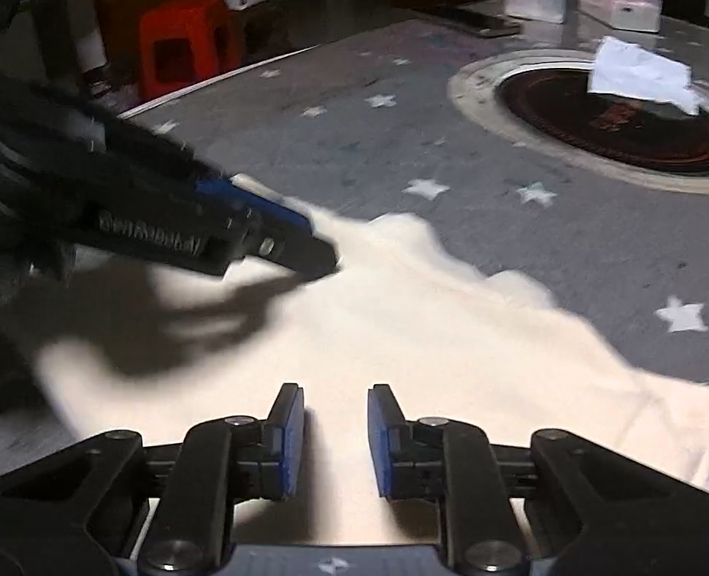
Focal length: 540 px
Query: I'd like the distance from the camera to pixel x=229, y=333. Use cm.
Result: About 21.2 centimeters.
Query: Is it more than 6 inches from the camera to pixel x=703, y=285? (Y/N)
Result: Y
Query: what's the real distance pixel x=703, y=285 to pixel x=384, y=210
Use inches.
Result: I get 7.2 inches.
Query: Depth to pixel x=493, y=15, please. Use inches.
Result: About 26.8 inches from the camera.
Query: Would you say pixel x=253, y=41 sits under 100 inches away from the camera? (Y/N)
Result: Y
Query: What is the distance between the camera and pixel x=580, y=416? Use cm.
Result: Roughly 16.6 centimeters from the viewpoint.
